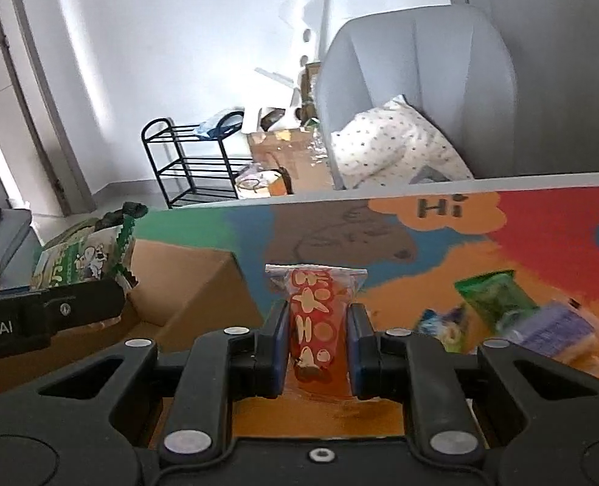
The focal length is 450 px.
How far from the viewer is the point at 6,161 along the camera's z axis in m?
2.95

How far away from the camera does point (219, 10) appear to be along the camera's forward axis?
1.96 metres

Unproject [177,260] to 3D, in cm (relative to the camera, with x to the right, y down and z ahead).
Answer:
(-9.4, 1.5, 34.2)

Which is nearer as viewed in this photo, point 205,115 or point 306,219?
point 306,219

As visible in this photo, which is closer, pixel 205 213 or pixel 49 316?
pixel 49 316

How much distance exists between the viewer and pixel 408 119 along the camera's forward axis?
95.7 cm

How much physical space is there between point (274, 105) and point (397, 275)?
1.60 m

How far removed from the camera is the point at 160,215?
666mm

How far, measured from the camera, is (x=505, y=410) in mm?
70

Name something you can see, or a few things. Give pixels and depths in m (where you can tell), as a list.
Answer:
- box (188,282)
- red-and-orange snack packet (315,325): 0.132 m

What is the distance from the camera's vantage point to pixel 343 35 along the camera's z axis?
1.01 meters

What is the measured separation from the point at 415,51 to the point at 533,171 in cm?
118.1

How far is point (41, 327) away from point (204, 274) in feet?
0.65

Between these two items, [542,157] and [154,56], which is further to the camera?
[154,56]

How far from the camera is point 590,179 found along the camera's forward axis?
44.3 cm

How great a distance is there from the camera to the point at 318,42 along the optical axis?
1.81 m

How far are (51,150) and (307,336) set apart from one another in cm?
307.9

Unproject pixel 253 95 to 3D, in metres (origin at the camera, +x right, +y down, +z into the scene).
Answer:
(-0.194, -0.611, 1.821)
